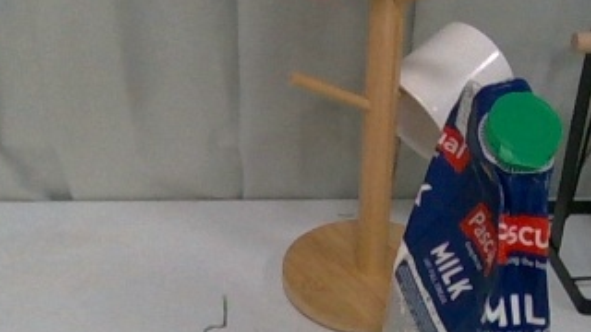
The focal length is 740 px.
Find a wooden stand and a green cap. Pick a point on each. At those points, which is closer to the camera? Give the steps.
Wooden stand: at (337, 272), depth ≈ 51.4 cm
Green cap: at (521, 131), depth ≈ 27.9 cm
Compare the depths: 27.9 < 51.4
Answer: green cap
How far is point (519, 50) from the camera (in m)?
0.536
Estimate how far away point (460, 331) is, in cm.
30.9
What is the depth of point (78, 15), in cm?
50.4
